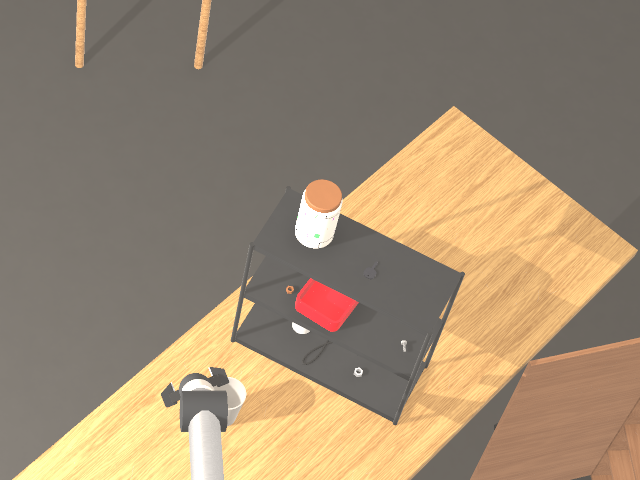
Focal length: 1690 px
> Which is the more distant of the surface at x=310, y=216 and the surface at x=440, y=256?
The surface at x=440, y=256.
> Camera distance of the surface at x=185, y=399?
10.8 feet.
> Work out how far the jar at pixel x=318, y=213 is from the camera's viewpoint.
11.9 feet.
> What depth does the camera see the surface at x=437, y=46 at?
18.5 feet.
